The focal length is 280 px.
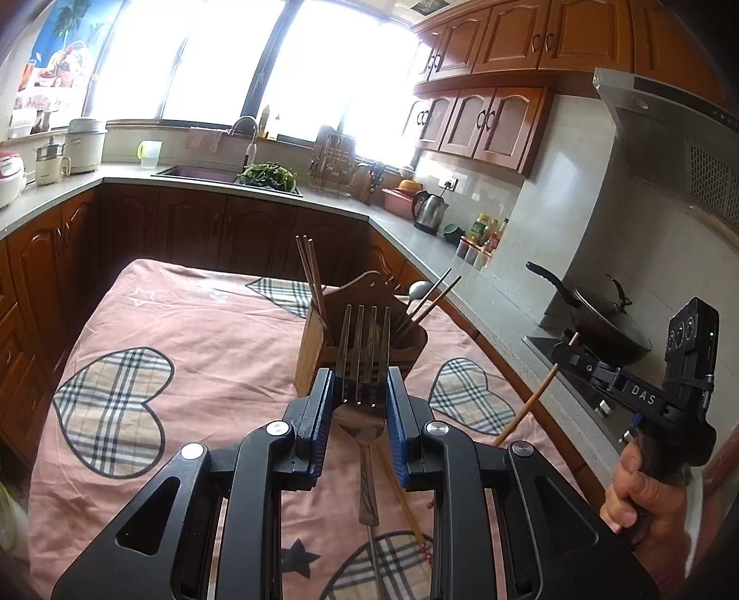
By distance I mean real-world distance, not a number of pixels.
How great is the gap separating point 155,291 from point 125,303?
2.86 inches

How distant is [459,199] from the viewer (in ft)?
5.220

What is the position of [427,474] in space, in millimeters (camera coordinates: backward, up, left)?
(-66, -47, -19)

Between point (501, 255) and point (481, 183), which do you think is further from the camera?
point (481, 183)

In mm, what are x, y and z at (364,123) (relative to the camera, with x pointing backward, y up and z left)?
(-1808, 1324, -66)

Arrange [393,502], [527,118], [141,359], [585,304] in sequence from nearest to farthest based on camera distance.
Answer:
[393,502]
[141,359]
[585,304]
[527,118]

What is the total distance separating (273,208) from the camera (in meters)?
1.269

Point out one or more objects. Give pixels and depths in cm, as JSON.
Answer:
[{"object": "spoon", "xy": [417, 289], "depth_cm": 40.1}, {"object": "pink tablecloth", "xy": [198, 333], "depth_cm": 40.7}]

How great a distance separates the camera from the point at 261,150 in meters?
1.531

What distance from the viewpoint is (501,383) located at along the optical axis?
1.784ft

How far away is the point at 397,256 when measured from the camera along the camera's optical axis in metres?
1.143

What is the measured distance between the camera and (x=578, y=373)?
0.173m

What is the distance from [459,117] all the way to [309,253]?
141.0cm

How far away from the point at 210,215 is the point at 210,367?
108.0cm

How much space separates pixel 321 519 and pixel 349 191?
5.768 ft

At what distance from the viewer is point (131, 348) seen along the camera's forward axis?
12.53 inches

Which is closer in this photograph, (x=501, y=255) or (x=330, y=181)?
(x=501, y=255)

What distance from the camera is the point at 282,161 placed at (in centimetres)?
161.1
